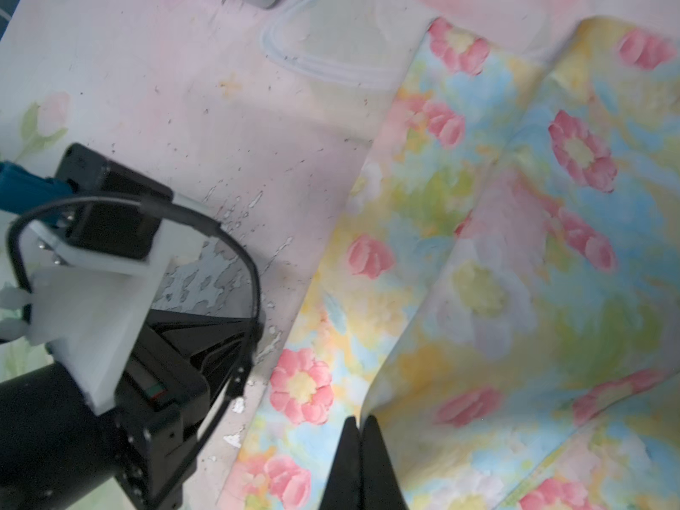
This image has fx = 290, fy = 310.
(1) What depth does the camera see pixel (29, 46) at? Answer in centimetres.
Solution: About 33.9 cm
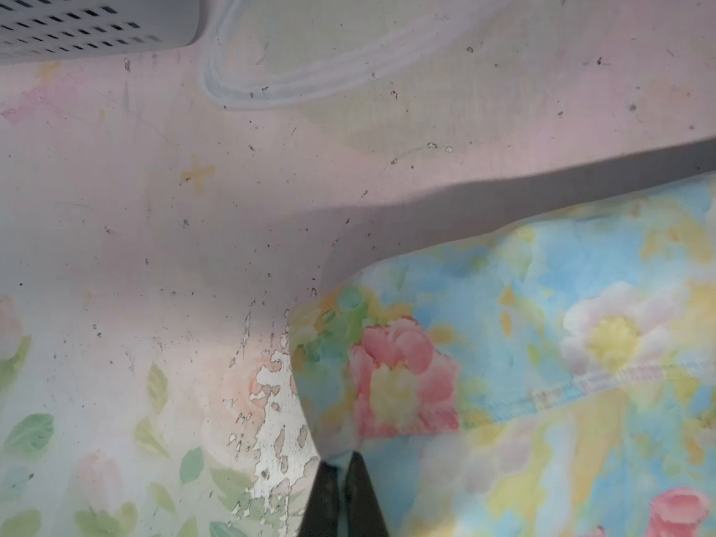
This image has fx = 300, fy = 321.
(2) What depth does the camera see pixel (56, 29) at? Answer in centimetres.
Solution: About 16.1 cm
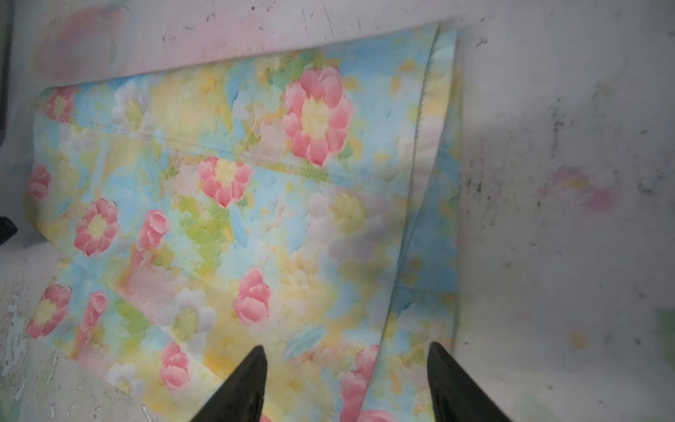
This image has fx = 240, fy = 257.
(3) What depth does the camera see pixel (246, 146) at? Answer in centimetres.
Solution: About 15.6 cm
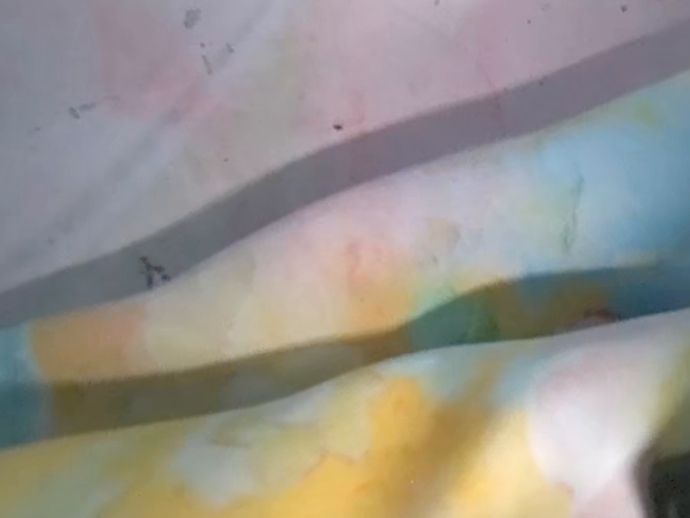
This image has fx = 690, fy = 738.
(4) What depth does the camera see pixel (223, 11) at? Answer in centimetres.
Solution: About 12.9 cm
